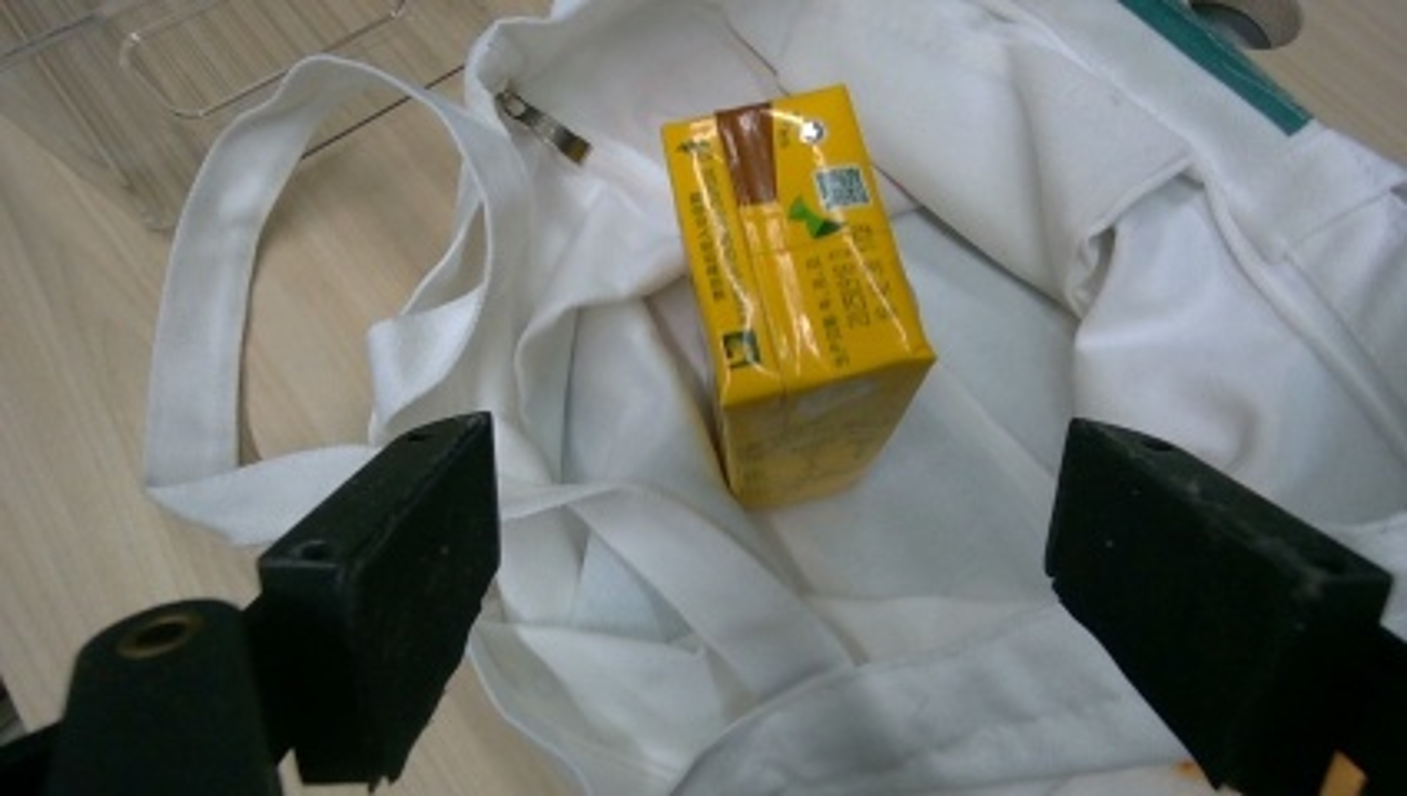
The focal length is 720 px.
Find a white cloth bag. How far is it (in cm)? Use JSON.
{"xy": [827, 645], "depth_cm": 16.7}
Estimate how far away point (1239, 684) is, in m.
0.066
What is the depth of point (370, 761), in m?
0.067
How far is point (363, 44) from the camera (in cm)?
29.5
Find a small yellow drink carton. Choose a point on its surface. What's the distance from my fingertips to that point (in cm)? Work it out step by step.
Where the fingertips would meet: at (759, 439), depth ≈ 11.2 cm
Small yellow drink carton: at (814, 330), depth ≈ 13.1 cm
Forward = object depth − fingertip depth = 13.1 − 11.2 = 1.9 cm
Right of the fingertips ≈ 1.1 cm
Down from the fingertips ≈ -1.9 cm
Total distance = √(forward² + right² + down²) = √(1.9² + 1.1² + (-1.9)²) = 2.9 cm
